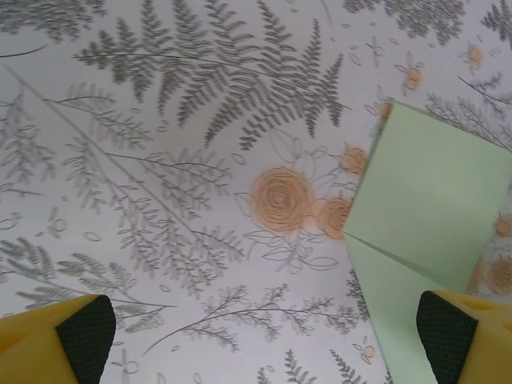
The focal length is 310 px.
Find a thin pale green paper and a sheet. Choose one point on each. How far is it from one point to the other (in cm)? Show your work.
Thin pale green paper: pixel (433, 191), depth: about 21.9 cm
Sheet: pixel (187, 142), depth: about 17.8 cm
Gap in the image plane: about 16.7 cm
Depth gap = 21.9 - 17.8 = 4.1 cm
Total distance = sqrt(gap in the image plane^2 + depth gap^2) = sqrt(16.7^2 + 4.1^2) = 17.2 cm
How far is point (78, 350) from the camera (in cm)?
7.8
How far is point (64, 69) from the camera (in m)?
0.16
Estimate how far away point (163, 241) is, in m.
0.17
